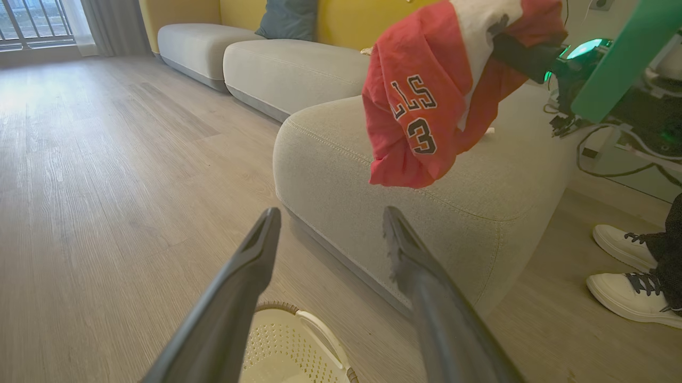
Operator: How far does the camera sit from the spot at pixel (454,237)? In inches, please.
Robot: Measured from the camera, the spot at pixel (454,237) is 14.9 inches away.
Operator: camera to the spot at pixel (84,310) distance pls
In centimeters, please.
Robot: Measured from the camera, the spot at pixel (84,310) is 53.4 centimeters away.
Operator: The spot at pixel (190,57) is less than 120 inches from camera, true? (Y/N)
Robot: Y.
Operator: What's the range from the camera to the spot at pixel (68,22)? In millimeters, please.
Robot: The distance from the camera to the spot at pixel (68,22) is 2338 millimeters.
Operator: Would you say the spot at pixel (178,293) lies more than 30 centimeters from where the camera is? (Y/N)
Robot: Y.
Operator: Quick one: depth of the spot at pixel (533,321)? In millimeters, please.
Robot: The distance between the lens and the spot at pixel (533,321) is 607 millimeters.
